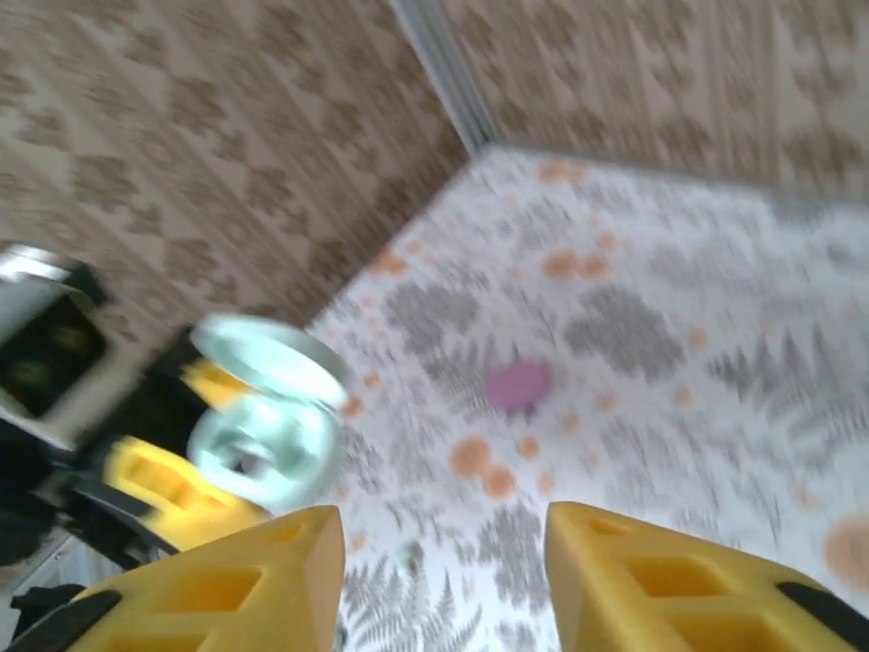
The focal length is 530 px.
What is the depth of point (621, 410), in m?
0.45
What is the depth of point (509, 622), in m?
0.39
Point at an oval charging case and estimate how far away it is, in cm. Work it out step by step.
Pixel: (269, 447)
Opposite edges: (265, 508), (270, 319)
Apparent size = sqrt((270 - 265)**2 + (508 - 319)**2) = 189 px
True size ~ 6.4 cm
Depth = focal length * true size / apparent size = 530 * 6.4 / 189 = 17.9 cm
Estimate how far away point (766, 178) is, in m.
0.55
